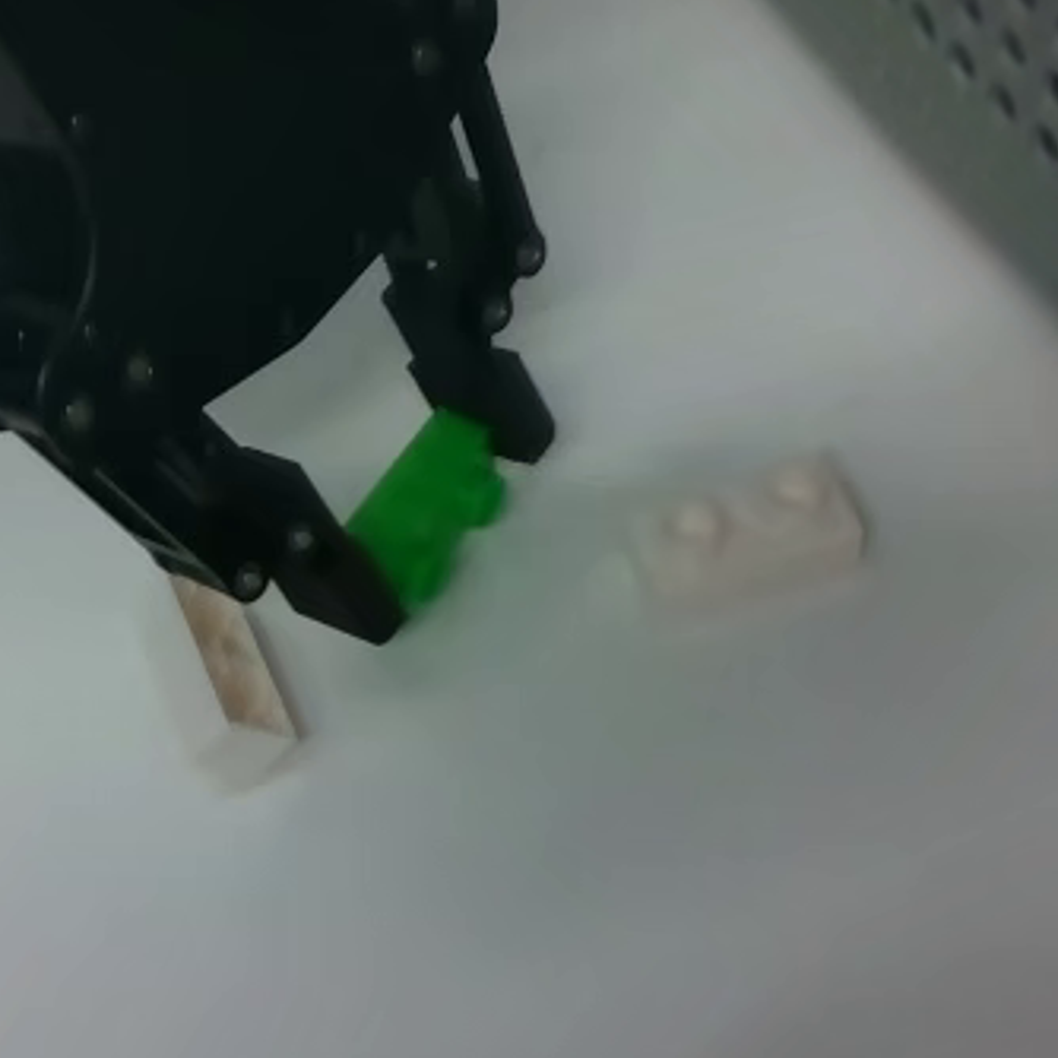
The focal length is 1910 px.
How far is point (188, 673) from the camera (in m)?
0.300
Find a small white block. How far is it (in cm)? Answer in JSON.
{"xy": [777, 533], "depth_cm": 28.6}
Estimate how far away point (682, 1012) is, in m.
0.257
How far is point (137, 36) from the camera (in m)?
0.190
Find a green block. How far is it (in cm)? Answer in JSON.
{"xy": [441, 492], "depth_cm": 29.5}
